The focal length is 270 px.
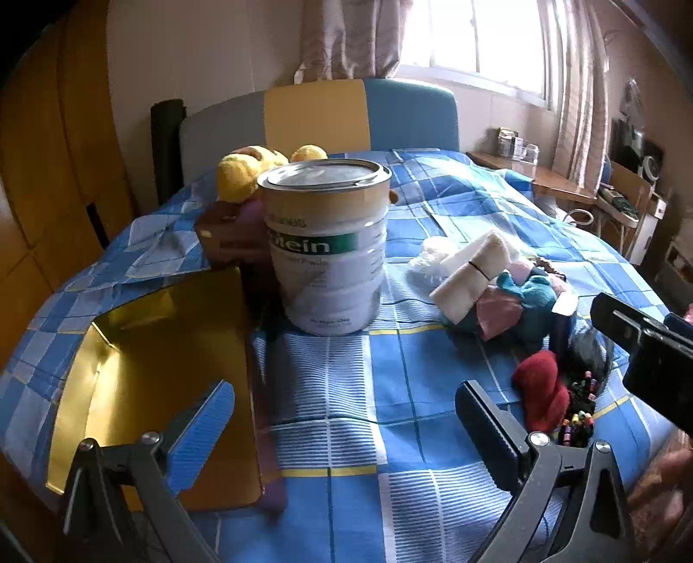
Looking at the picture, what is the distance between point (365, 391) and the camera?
0.234 m

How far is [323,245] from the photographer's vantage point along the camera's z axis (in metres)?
0.215

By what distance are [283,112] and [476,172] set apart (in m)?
0.680

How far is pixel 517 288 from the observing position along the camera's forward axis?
10.21 inches

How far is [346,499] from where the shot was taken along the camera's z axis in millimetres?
155

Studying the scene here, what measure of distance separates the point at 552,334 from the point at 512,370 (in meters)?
0.060

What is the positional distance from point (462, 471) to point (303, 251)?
22.7cm

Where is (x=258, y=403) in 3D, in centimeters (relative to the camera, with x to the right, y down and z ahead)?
(-6.7, 7.9, 19.0)

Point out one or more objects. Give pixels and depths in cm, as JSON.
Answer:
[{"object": "towel", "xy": [474, 275], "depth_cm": 25.2}, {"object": "gold open box", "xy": [143, 368], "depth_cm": 25.6}]

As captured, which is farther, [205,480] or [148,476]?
[205,480]

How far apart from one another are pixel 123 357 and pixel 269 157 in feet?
1.100

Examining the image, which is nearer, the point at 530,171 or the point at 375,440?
the point at 375,440

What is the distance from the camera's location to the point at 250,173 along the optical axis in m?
0.251

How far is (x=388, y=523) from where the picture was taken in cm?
13.9

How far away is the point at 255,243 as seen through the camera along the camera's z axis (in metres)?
0.277

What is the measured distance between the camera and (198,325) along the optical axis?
304mm

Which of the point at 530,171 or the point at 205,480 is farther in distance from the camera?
the point at 530,171

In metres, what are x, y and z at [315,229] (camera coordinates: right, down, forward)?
(-0.023, -0.058, 0.206)
